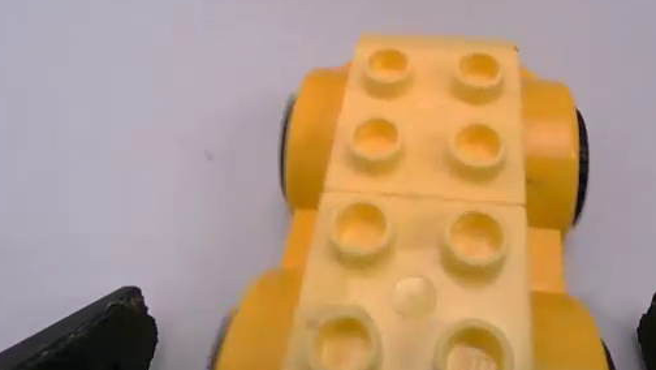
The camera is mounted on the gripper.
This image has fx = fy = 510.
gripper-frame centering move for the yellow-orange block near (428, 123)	right by 0.006 m, then up by 0.035 m
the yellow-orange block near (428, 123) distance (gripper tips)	0.037 m
